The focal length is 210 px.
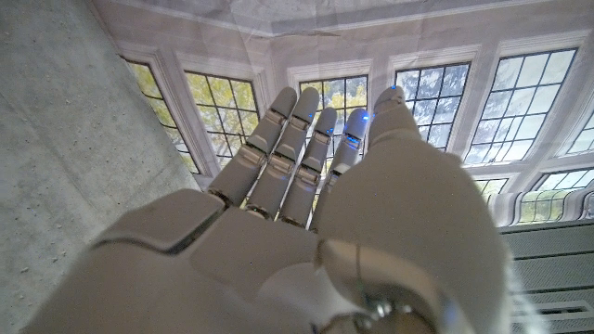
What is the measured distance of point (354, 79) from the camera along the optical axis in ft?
1.625

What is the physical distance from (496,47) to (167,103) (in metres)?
0.792

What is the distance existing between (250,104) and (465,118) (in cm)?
56.1

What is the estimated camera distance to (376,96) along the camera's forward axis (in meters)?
0.515

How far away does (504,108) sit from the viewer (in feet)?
1.710

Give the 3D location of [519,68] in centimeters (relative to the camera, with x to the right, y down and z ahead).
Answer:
(50.1, -22.5, 47.6)

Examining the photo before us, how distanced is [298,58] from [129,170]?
560 mm

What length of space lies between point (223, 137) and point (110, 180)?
30.4cm

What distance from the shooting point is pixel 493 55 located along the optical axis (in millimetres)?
464

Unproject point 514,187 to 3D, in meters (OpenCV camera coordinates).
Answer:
(0.677, 0.041, 0.656)

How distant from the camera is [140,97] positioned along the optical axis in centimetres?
63.4

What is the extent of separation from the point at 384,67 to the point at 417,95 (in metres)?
0.109

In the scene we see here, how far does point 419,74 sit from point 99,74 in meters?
0.808

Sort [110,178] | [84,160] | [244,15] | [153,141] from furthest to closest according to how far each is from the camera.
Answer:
[153,141] → [110,178] → [84,160] → [244,15]

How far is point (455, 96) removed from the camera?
510 millimetres

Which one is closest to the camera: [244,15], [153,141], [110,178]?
[244,15]

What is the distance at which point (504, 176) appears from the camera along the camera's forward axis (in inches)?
24.97

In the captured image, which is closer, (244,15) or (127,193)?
(244,15)

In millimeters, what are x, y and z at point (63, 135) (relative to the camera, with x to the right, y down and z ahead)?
(-519, -77, 453)

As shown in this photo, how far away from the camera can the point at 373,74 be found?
490 mm

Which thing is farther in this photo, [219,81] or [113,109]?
[113,109]

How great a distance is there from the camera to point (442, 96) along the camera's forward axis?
51.2cm
